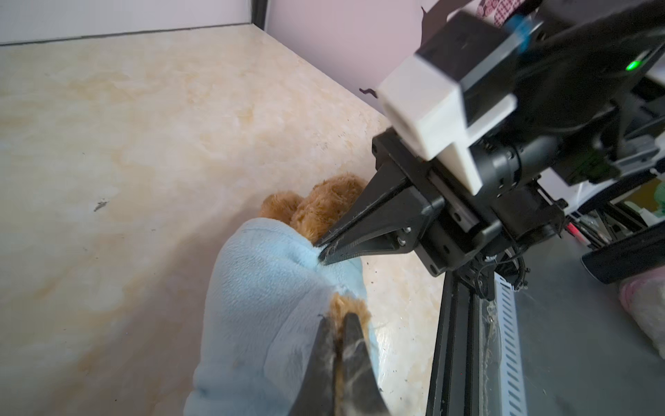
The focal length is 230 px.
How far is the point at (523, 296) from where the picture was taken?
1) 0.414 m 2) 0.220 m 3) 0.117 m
1
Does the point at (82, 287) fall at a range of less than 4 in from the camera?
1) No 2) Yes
1
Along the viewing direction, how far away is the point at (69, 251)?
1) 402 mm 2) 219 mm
2
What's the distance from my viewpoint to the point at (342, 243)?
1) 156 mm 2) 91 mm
1
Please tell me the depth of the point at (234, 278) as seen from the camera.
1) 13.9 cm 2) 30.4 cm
1
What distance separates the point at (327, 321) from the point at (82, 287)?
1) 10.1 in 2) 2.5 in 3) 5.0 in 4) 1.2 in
1
